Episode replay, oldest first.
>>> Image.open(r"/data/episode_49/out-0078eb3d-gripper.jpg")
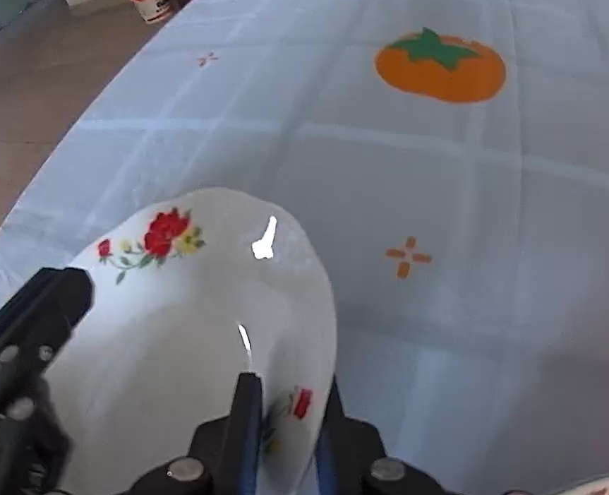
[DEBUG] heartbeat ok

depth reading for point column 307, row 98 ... 26.6 cm
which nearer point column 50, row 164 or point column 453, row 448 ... point column 453, row 448
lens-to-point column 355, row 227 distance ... 20.1 cm
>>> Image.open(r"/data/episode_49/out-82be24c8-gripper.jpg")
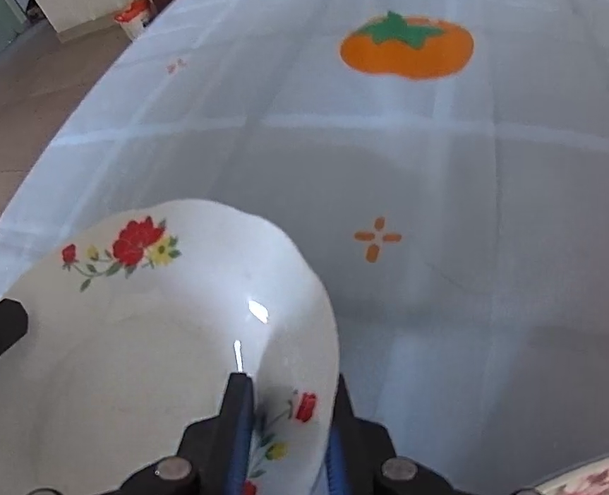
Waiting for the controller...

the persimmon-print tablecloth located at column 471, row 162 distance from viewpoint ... 18.8 cm
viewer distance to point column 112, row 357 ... 16.6 cm
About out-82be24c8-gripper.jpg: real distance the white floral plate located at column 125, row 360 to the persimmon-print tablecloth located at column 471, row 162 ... 17.5 cm
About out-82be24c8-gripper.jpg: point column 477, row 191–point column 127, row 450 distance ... 17.9 cm
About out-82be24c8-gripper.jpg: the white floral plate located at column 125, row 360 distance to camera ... 16.4 cm
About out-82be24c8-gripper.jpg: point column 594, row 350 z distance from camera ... 12.7 cm
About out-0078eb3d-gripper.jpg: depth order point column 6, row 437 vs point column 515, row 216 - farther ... point column 515, row 216
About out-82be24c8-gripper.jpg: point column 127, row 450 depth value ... 14.1 cm
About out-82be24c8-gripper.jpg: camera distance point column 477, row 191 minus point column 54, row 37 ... -332.1 cm
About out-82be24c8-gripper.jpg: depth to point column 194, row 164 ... 23.7 cm
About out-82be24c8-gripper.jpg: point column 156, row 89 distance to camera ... 30.7 cm
